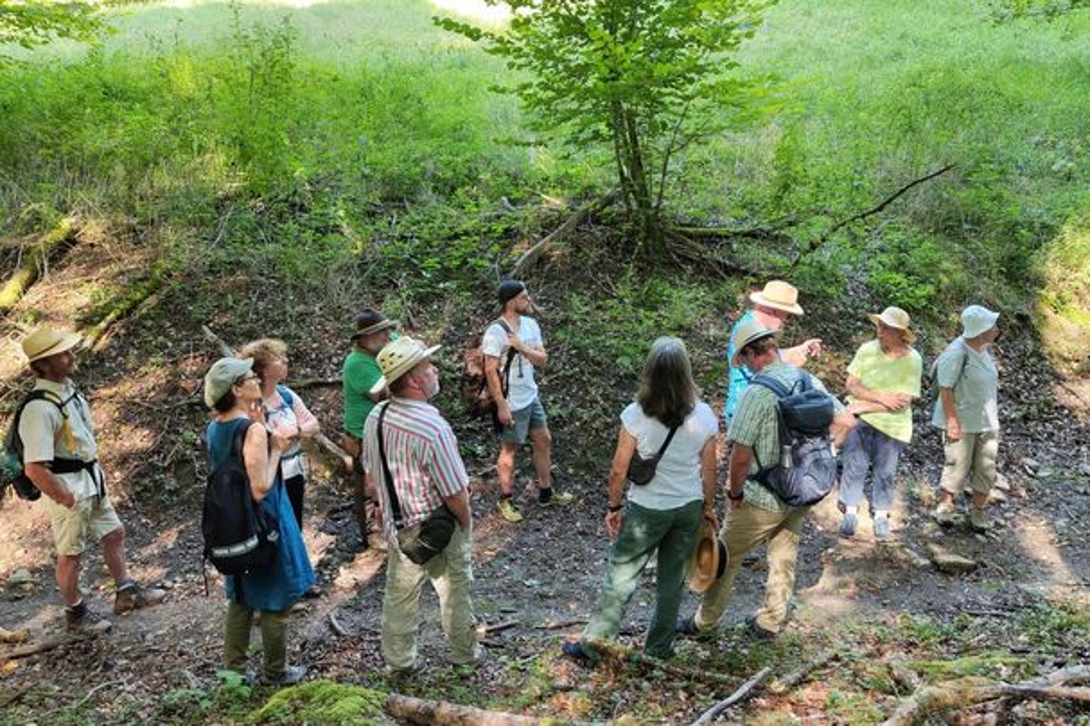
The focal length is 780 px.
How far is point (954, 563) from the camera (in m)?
6.541
